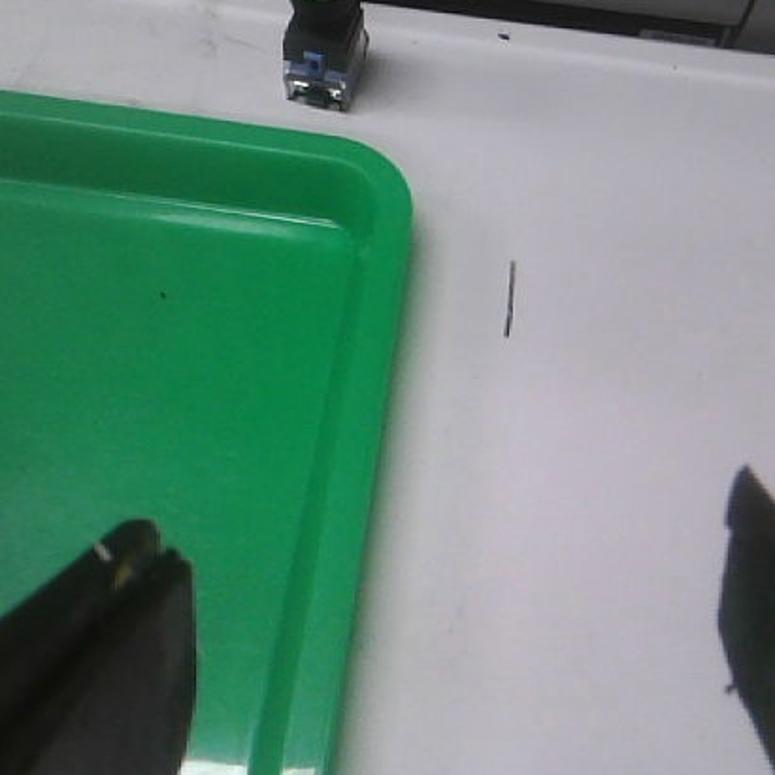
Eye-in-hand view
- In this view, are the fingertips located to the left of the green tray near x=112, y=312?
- no
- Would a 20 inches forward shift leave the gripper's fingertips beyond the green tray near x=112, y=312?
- yes
